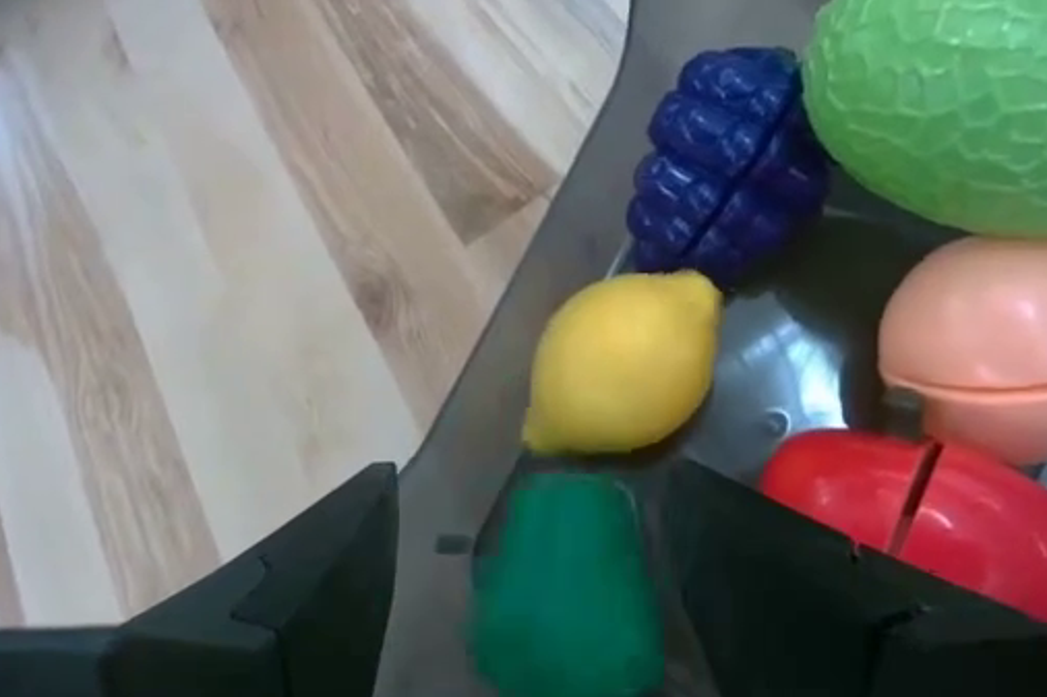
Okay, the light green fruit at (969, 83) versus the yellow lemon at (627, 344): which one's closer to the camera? the light green fruit
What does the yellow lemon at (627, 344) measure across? 44 mm
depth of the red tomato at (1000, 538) 122 mm
